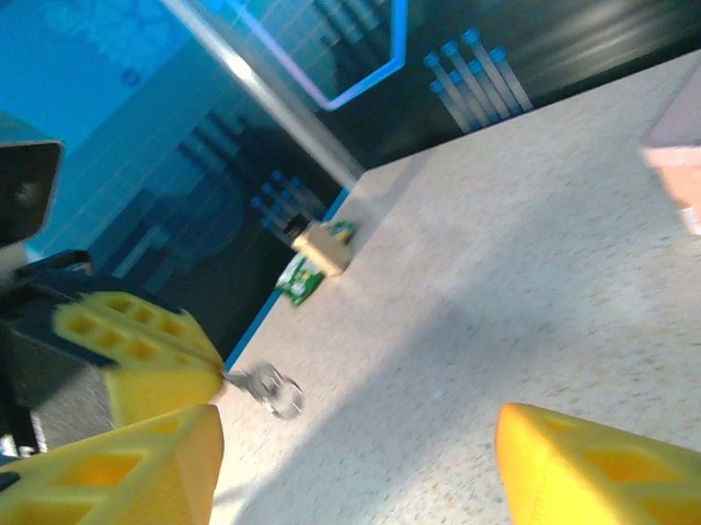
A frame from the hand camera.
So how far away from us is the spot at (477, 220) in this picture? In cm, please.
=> 51.1 centimeters
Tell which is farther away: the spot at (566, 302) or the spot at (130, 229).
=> the spot at (130, 229)
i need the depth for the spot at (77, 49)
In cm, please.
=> 69.1 centimeters
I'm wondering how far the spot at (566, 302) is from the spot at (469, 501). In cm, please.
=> 17.2 centimeters
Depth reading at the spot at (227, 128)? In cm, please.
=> 82.4 centimeters
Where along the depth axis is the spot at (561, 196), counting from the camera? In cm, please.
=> 43.6 centimeters
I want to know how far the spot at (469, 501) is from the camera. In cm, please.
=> 29.8 centimeters
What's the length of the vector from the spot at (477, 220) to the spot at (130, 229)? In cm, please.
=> 56.7 centimeters
